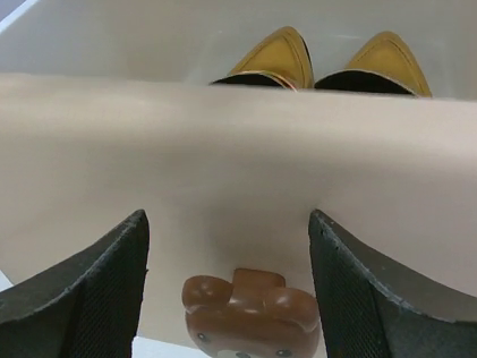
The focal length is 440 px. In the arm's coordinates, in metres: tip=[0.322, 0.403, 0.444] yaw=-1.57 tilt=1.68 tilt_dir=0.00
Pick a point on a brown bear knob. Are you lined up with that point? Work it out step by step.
Brown bear knob: pixel (250, 317)
Going straight down, the gripper lands at: (234, 281)
Offset right in the image ≈ 0.006 m
Offset up in the image ≈ -0.014 m
Image right, in the arm's axes = (cos(yaw), sin(yaw)) = (cos(-1.57), sin(-1.57)) = (0.001, -1.000)
Image up, in the arm's axes = (-sin(yaw), cos(yaw)) = (1.000, 0.001)
Move = offset right × image right + offset up × image up = 0.006 × (0.001, -1.000) + (-0.014) × (1.000, 0.001) = (-0.014, -0.006) m
New position = tip + move = (0.322, 0.403) + (-0.014, -0.006) = (0.308, 0.397) m
Distance to move = √((-0.014)² + (-0.006)²) = 0.015 m
Lined up (within 0.02 m)? 0.015 < 0.02, so yes
